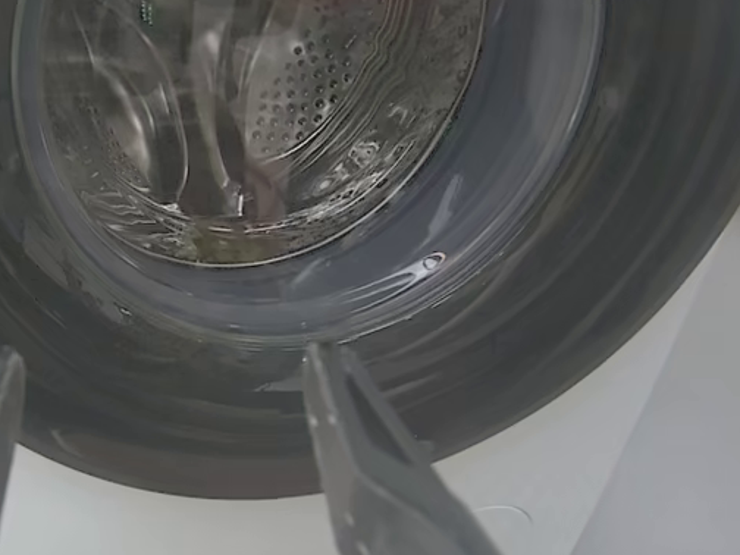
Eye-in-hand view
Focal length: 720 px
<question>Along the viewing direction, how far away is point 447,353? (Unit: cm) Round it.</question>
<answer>approximately 47 cm</answer>
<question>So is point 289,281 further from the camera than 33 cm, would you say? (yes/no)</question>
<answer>yes</answer>
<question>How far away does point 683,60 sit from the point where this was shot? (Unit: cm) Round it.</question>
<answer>approximately 43 cm</answer>
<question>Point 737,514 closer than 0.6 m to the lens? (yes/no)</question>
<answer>no</answer>
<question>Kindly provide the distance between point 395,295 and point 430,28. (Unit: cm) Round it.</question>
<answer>approximately 16 cm</answer>
